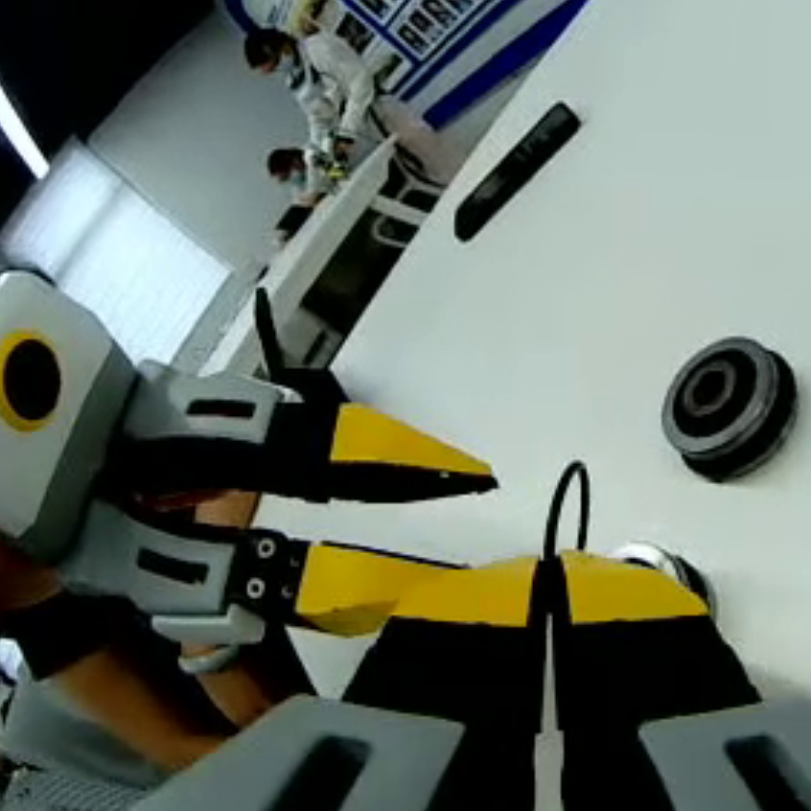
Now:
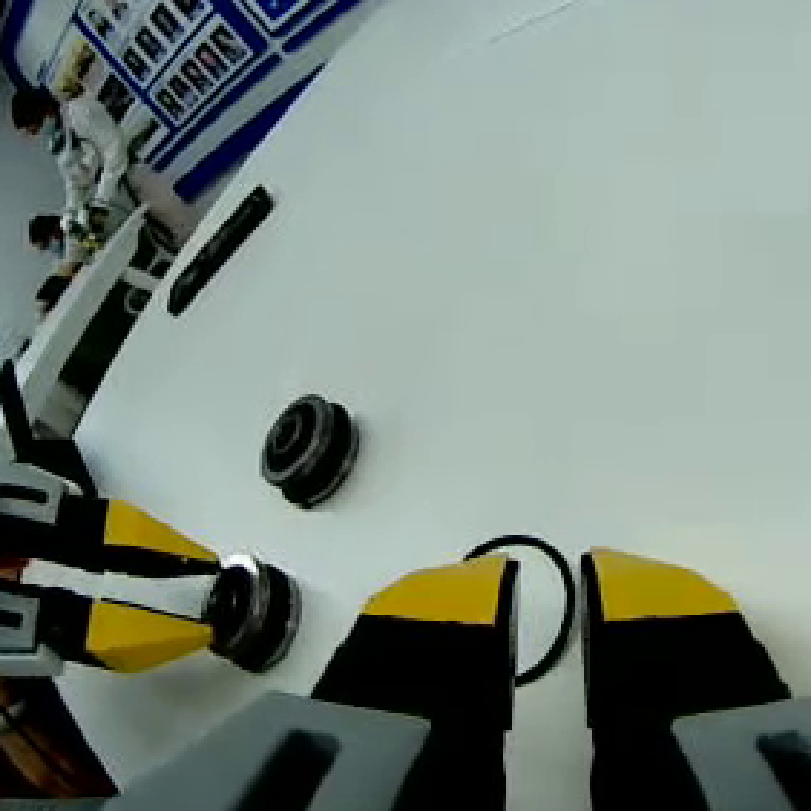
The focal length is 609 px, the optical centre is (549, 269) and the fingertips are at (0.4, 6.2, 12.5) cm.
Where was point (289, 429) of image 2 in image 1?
[714, 383]
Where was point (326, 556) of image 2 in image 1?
[730, 540]
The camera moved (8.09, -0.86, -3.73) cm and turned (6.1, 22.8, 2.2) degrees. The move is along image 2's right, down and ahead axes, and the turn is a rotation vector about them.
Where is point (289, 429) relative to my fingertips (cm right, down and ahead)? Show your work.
Same point in image 1: (714, 383)
Lens distortion: too large to triangulate
Depth ≈ 22.3 cm
Right of the camera ≈ -10.5 cm
Down from the camera ≈ 6.4 cm
Offset = (right, down, depth) - fingertips = (-10.5, 6.4, 22.3) - (0.4, 6.2, 12.5) = (-10.9, 0.2, 9.8) cm
Would closing now pinch that exact spot? no
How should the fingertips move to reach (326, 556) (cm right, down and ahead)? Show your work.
Same point in image 1: (730, 540)
Lens distortion: too large to triangulate
Depth ≈ 19.1 cm
Right of the camera ≈ -8.0 cm
Down from the camera ≈ 10.3 cm
Offset = (right, down, depth) - fingertips = (-8.0, 10.3, 19.1) - (0.4, 6.2, 12.5) = (-8.4, 4.1, 6.6) cm
Would closing now pinch that exact spot? no
